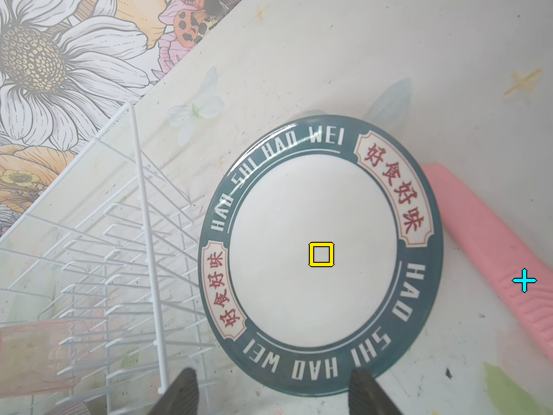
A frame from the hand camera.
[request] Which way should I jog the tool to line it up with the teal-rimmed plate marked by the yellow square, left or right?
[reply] right
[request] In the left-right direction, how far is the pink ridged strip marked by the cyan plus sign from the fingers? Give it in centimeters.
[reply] right: 15.1
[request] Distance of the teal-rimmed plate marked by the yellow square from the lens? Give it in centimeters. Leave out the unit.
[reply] 22.7
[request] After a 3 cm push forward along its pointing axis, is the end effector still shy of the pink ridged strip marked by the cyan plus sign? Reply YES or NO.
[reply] YES.
